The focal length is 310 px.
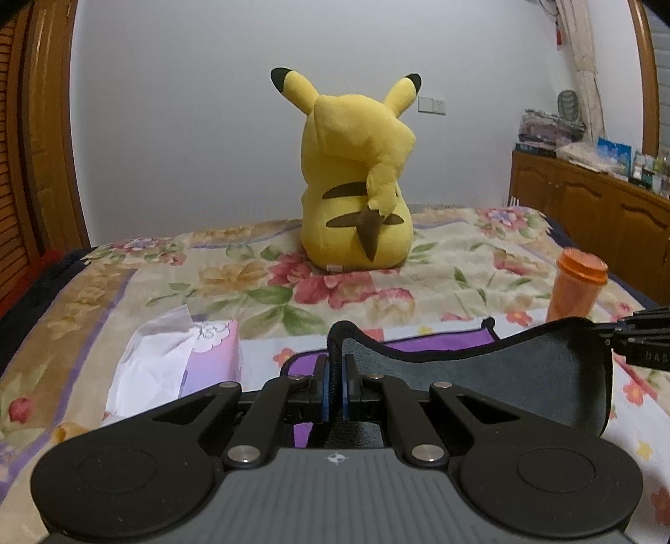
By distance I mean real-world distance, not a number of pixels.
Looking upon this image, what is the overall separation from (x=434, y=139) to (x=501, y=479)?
174.4 cm

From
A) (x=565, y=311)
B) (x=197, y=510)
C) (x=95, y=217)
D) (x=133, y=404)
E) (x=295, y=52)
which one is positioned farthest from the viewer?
(x=95, y=217)

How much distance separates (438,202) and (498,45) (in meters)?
1.108

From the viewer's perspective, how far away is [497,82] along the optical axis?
1.345 metres

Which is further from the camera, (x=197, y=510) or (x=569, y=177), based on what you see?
(x=569, y=177)

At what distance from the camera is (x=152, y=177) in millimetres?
1305

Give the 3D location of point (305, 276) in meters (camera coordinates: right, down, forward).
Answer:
(-0.064, -0.025, 0.600)

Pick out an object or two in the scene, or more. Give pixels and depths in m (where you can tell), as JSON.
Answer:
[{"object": "pink tissue box", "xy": [210, 360], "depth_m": 0.272}, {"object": "yellow Pikachu plush", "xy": [356, 176], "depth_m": 0.549}, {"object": "towel", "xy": [503, 373]}, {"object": "bed", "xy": [260, 285], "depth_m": 0.574}]

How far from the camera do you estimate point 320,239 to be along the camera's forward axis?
1.916 feet

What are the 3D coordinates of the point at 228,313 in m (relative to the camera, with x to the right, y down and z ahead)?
(-0.182, 0.039, 0.490)

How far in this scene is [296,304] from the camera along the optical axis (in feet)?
1.683

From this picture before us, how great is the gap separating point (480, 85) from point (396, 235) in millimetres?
1475

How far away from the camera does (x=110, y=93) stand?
1.016 m

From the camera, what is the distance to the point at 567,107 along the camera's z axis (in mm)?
1317

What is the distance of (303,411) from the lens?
95mm

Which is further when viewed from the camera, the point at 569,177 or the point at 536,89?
the point at 536,89

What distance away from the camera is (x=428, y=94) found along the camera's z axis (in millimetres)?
1362

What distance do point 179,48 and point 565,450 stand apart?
5.724 feet
